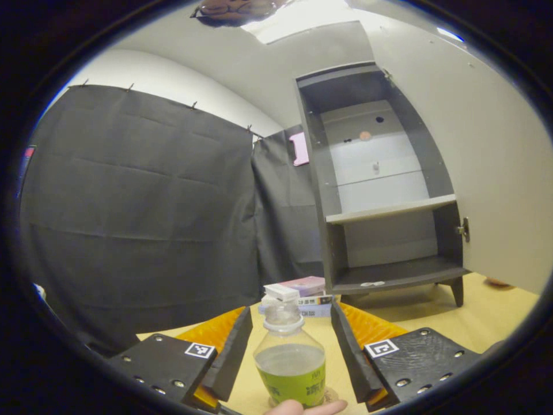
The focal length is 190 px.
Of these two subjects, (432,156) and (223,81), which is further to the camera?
(223,81)

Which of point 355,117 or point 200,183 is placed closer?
point 355,117

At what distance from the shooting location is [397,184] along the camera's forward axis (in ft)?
1.987

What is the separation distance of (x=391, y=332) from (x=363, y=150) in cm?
78.1

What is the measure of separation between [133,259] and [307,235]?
97.9 centimetres

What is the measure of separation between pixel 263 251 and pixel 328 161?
2.689 feet

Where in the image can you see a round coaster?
(330, 395)

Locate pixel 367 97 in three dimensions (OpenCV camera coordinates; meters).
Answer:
(0.421, -0.596, 0.647)

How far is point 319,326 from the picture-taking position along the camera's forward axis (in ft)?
1.334

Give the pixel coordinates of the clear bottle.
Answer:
(290, 369)

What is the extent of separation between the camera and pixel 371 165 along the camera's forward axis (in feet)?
2.192

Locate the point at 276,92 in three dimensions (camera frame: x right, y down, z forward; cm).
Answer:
(-3.8, -208.4, 241.2)

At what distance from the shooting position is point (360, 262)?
2.062 feet

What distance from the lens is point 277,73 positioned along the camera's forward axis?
1.964 metres

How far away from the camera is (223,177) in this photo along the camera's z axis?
1221mm

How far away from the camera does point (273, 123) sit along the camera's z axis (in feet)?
9.439

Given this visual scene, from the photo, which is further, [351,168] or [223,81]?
[223,81]

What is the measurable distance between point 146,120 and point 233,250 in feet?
3.667

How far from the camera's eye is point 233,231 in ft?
3.754

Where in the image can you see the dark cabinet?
[333,230]
